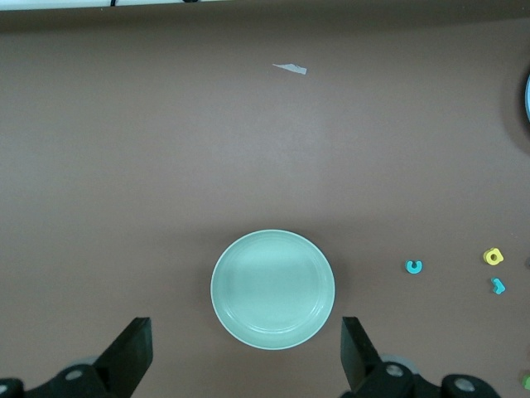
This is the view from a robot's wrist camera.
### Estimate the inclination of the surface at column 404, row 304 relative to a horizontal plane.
0 degrees

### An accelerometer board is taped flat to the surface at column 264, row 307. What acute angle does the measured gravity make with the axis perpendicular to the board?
1 degree

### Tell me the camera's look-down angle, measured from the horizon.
86 degrees

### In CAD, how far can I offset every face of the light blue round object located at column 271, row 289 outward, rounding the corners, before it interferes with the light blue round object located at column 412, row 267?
4.9 in

